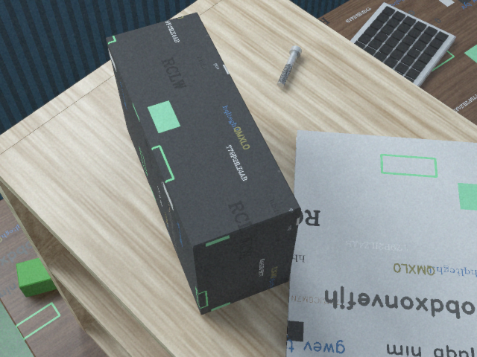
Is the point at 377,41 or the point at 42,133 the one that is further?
the point at 377,41

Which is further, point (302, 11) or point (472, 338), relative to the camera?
point (302, 11)

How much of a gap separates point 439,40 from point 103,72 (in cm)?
67.2

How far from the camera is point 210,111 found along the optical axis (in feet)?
1.23

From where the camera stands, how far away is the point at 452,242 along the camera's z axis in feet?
1.40

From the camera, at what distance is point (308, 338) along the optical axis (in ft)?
1.29

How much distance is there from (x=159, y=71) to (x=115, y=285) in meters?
0.14

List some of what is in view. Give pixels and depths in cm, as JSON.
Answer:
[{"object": "bolt", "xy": [289, 65], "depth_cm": 51.3}]

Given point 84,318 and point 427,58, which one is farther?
point 427,58

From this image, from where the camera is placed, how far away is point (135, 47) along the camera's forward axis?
40.1cm

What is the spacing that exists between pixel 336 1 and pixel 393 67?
79.3 centimetres

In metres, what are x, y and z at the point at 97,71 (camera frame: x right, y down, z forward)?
(-0.112, -0.084, 0.517)

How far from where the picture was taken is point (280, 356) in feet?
1.30

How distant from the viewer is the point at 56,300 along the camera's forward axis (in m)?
0.81

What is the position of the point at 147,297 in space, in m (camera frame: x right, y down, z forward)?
(-0.058, 0.076, 0.417)

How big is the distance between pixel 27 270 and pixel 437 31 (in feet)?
2.33

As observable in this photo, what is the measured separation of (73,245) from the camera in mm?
436

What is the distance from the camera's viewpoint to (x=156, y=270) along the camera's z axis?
1.401 feet
